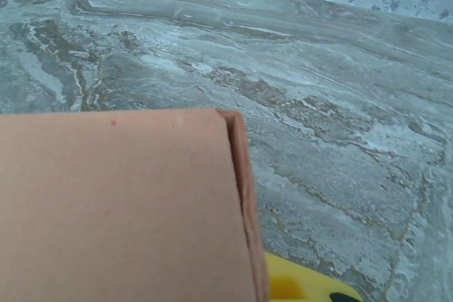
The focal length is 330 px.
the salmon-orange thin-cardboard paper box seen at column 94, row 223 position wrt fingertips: 20 millimeters left / 37 millimeters up / 28 millimeters back
